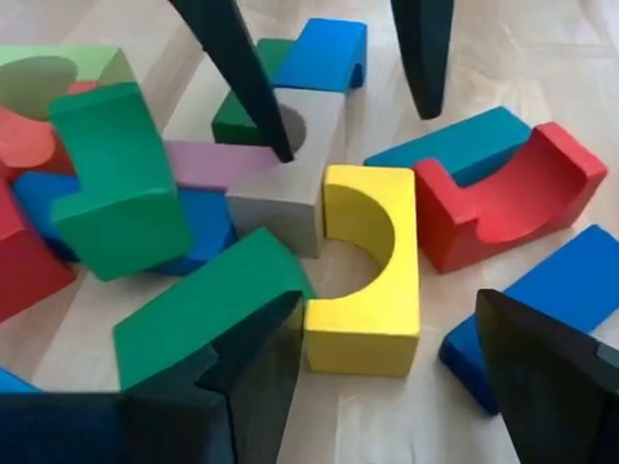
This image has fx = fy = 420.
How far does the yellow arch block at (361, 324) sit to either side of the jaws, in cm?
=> Left: 0.8 centimeters.
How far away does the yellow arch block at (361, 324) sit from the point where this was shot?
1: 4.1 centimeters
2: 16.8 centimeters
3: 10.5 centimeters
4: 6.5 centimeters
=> 3
